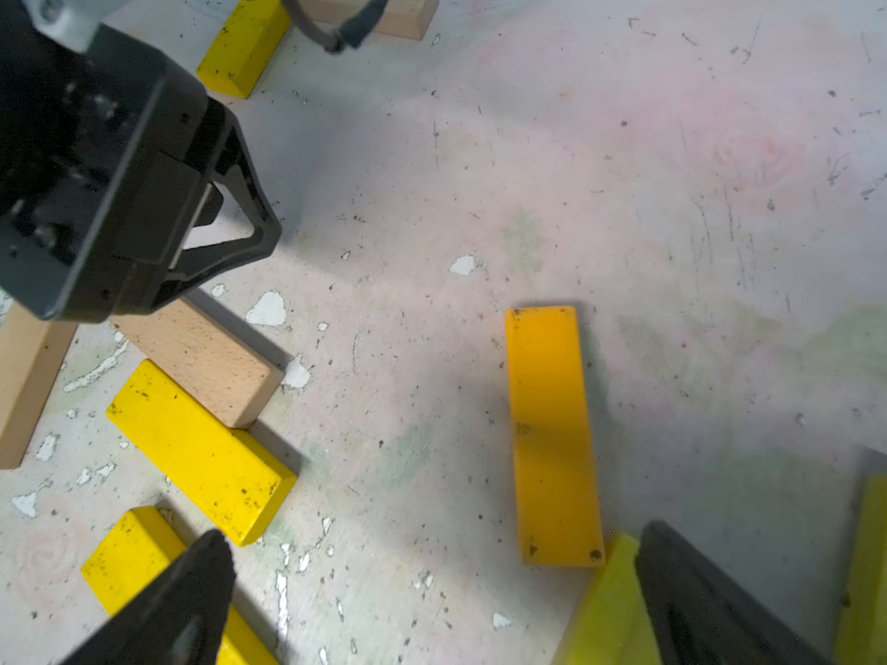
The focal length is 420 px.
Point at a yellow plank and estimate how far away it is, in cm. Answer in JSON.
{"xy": [232, 65], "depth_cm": 25.2}
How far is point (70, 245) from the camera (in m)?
0.114
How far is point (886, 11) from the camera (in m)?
0.212
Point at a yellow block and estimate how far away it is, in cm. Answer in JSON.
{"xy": [555, 453], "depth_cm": 16.1}
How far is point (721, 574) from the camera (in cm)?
7.6
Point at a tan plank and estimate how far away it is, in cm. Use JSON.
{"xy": [1, 411], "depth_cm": 21.0}
